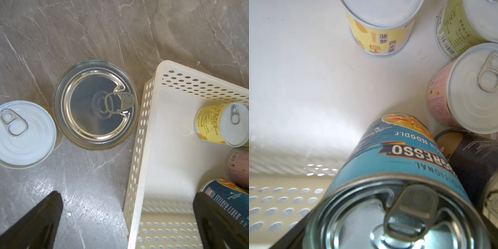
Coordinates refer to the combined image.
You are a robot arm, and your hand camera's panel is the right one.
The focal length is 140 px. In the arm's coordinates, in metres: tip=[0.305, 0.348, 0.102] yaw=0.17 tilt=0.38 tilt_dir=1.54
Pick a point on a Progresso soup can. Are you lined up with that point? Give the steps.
Progresso soup can: pixel (394, 154)
Going straight down, the gripper lands at: (386, 158)
Error right in the image ~ 0.000 m
Error up in the image ~ 0.039 m
Image right, in the arm's axes = (cos(yaw), sin(yaw)) = (cos(0.17), sin(0.17)) = (0.986, 0.169)
Image up, in the arm's axes = (-sin(yaw), cos(yaw)) = (-0.169, 0.986)
Move = error right * image right + error up * image up = 0.000 * (0.986, 0.169) + 0.039 * (-0.169, 0.986) = (-0.007, 0.038) m
Target = tip + move = (0.305, 0.348) + (-0.007, 0.038) = (0.298, 0.386) m
Distance to move = sqrt((-0.007)**2 + 0.038**2) = 0.039 m
Lined up (within 0.02 m)? 0.039 >= 0.02, so no
